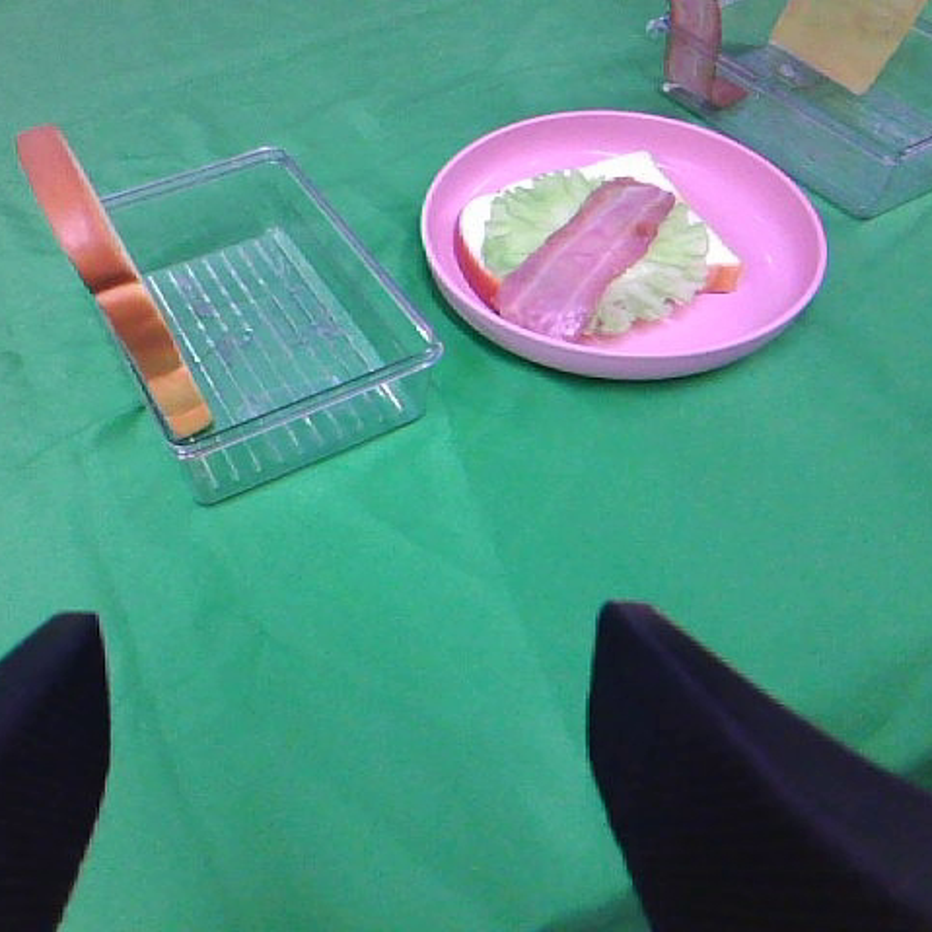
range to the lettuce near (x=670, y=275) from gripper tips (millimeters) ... 423
